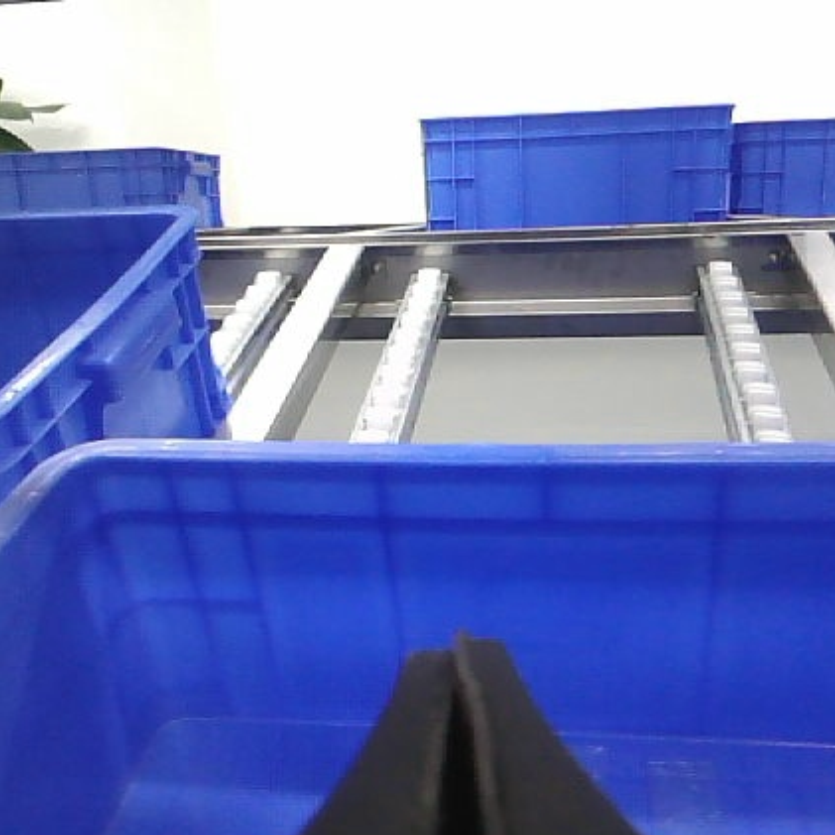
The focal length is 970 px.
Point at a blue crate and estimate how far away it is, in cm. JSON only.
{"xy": [629, 167], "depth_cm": 135.1}
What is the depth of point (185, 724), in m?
0.493
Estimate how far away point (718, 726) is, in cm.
45.8
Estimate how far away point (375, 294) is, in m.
1.071
